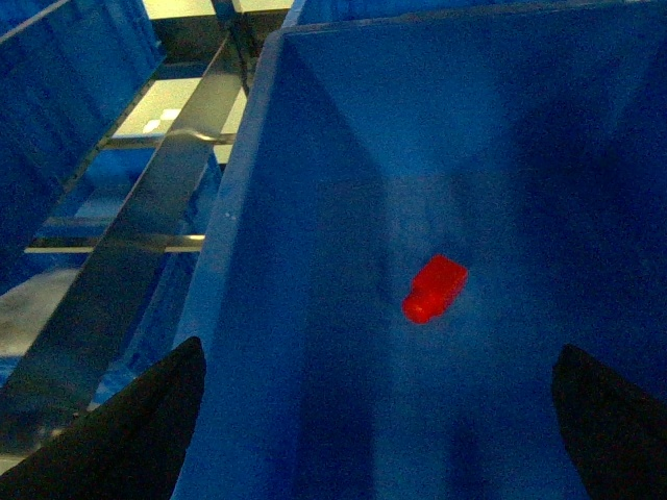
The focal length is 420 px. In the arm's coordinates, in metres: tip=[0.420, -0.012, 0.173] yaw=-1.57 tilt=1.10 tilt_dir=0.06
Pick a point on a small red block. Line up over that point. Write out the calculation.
Small red block: pixel (434, 289)
Spot straight below the gripper: (386, 465)
Error right in the picture ≈ 0.045 m
Error up in the picture ≈ 0.130 m
Picture right, in the arm's axes = (cos(yaw), sin(yaw)) = (cos(-1.57), sin(-1.57)) = (0.001, -1.000)
Picture up, in the arm's axes = (-sin(yaw), cos(yaw)) = (1.000, 0.001)
Move = error right × picture right + error up × picture up = 0.045 × (0.001, -1.000) + 0.130 × (1.000, 0.001) = (0.130, -0.045) m
New position = tip + move = (0.420, -0.012) + (0.130, -0.045) = (0.550, -0.057) m
Length of the move = √(0.130² + (-0.045)²) = 0.138 m
Lined up already (within 0.02 m)? 0.138 ≥ 0.02, so no
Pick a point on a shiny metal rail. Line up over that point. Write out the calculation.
Shiny metal rail: pixel (136, 261)
Spot straight below the gripper: (386, 465)
Error right in the picture ≈ -0.267 m
Error up in the picture ≈ 0.204 m
Picture right, in the arm's axes = (cos(yaw), sin(yaw)) = (cos(-1.57), sin(-1.57)) = (0.001, -1.000)
Picture up, in the arm's axes = (-sin(yaw), cos(yaw)) = (1.000, 0.001)
Move = error right × picture right + error up × picture up = -0.267 × (0.001, -1.000) + 0.204 × (1.000, 0.001) = (0.204, 0.267) m
New position = tip + move = (0.420, -0.012) + (0.204, 0.267) = (0.624, 0.255) m
Length of the move = √(0.204² + 0.267²) = 0.336 m
Lined up already (within 0.02 m)? 0.336 ≥ 0.02, so no
